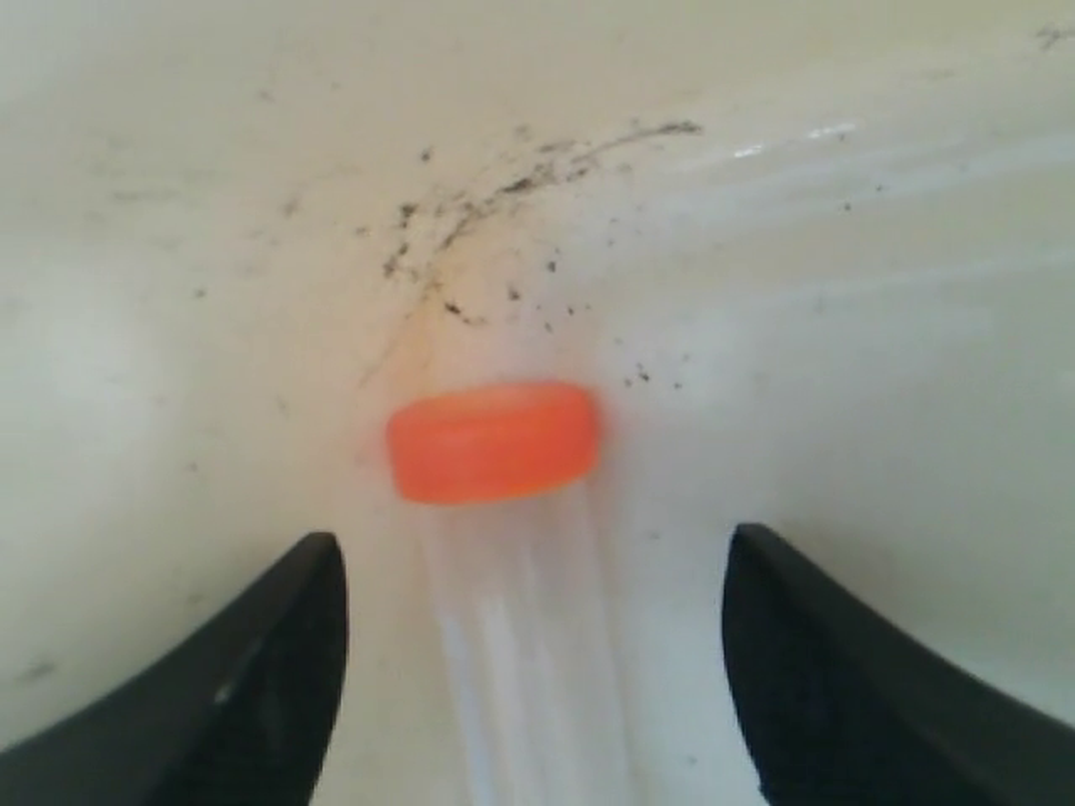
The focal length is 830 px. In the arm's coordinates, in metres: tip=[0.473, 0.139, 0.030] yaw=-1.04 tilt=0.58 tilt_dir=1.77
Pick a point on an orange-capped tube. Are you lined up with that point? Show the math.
Orange-capped tube: pixel (494, 460)
Where the gripper would land: (598, 538)
Offset right in the picture ≈ -0.006 m
Offset up in the picture ≈ 0.019 m
Picture right, in the arm's axes = (cos(yaw), sin(yaw)) = (cos(-1.04), sin(-1.04)) = (0.506, -0.862)
Picture up, in the arm's axes = (-sin(yaw), cos(yaw)) = (0.862, 0.506)
Move = offset right * picture right + offset up * picture up = -0.006 * (0.506, -0.862) + 0.019 * (0.862, 0.506) = (0.013, 0.015) m
Goal = tip + move = (0.473, 0.139) + (0.013, 0.015) = (0.486, 0.154) m
Distance to move = sqrt(0.013^2 + 0.015^2) = 0.01985 m
Lined up (within 0.02 m)? 0.01985 < 0.02, so yes
